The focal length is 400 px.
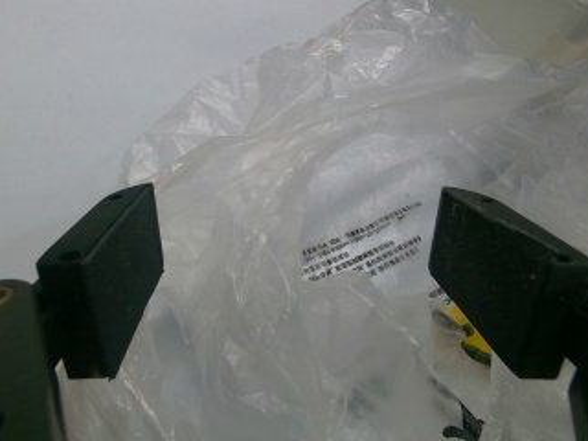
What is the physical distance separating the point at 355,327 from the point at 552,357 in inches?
4.61

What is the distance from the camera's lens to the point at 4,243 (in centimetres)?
18.2

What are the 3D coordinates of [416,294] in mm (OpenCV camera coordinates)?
(64, 39, 215)

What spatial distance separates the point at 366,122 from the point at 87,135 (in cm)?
16.9

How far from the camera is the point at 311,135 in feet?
0.785

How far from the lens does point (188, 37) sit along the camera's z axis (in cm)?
30.9

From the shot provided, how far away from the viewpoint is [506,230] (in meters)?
0.084

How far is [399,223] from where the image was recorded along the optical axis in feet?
0.770

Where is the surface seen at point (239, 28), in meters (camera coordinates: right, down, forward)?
(-0.046, -0.162, 0.334)

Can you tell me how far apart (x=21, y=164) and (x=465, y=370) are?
0.836ft

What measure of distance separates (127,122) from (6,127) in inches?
2.64

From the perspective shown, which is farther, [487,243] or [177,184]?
[177,184]

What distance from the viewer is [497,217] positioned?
8.9 centimetres

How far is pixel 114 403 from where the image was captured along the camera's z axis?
0.157 m

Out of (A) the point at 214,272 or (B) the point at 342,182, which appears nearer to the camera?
(A) the point at 214,272

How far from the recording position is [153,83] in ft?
0.884

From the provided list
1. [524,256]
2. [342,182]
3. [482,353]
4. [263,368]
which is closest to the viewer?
[524,256]
